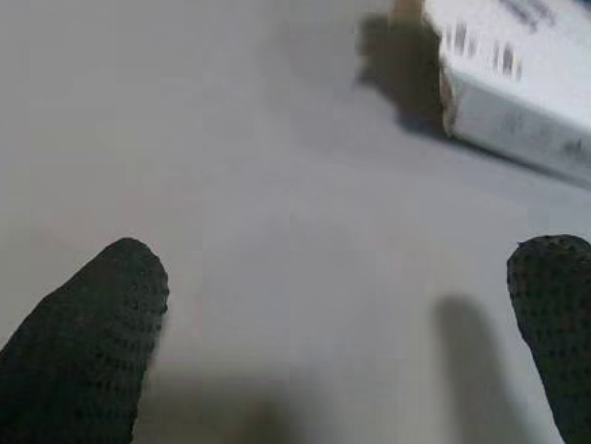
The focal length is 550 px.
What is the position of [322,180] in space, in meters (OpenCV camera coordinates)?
(0.007, -0.012, 0.153)

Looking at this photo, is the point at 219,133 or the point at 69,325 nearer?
the point at 69,325

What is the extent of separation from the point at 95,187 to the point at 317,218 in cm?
5.7

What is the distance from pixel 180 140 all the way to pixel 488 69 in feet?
0.295

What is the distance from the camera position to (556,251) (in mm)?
89

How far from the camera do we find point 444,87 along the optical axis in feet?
0.521

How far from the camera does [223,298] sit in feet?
0.394

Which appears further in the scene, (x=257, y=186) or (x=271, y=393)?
(x=257, y=186)

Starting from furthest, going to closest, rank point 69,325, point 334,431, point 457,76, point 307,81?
point 307,81 → point 457,76 → point 334,431 → point 69,325

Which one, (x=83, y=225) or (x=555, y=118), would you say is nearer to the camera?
(x=83, y=225)

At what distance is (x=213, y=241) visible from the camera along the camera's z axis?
0.131m

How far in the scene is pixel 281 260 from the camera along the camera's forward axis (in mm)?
130

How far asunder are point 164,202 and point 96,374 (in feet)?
0.241

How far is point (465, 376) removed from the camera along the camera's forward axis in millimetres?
115

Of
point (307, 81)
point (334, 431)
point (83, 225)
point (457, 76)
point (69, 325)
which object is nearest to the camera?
point (69, 325)

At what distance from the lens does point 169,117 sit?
16.4 cm

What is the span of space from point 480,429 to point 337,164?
0.268 ft

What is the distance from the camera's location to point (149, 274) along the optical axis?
0.092 meters

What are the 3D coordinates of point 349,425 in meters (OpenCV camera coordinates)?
(0.010, 0.039, 0.104)

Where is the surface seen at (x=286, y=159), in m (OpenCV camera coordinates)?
(-0.003, -0.018, 0.158)

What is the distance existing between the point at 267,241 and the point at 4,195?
65mm

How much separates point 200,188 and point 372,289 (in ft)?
0.169

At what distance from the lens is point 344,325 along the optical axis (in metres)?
0.120
